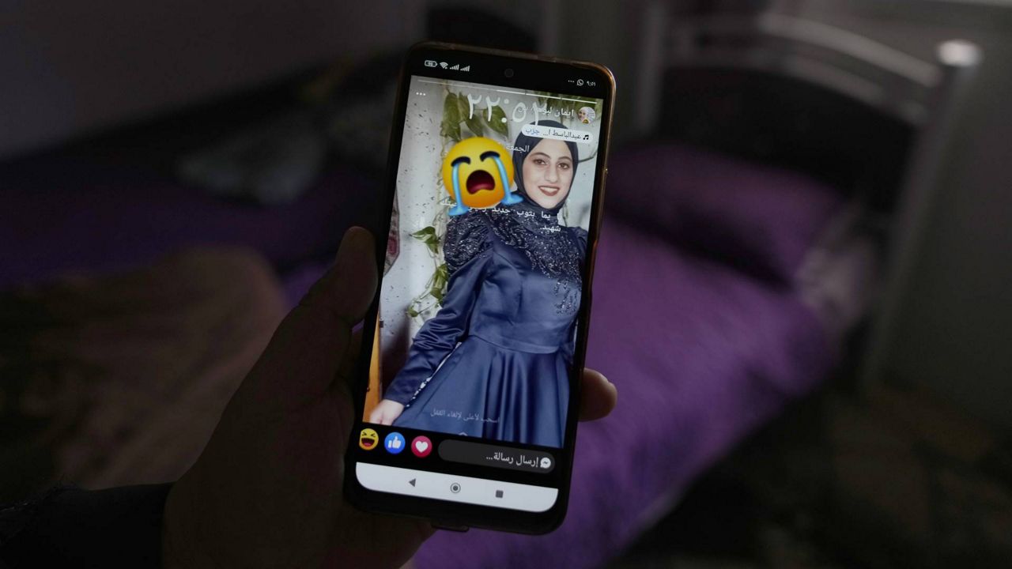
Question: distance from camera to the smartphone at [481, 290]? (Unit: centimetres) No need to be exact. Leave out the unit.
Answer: 30

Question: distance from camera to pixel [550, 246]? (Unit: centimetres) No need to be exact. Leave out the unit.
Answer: 30

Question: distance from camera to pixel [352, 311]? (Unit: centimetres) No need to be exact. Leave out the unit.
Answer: 31

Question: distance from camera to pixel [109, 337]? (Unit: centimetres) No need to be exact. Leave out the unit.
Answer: 37

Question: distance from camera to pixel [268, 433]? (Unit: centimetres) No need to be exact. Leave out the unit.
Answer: 31

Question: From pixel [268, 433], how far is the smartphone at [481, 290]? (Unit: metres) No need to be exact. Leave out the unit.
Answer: 0.09

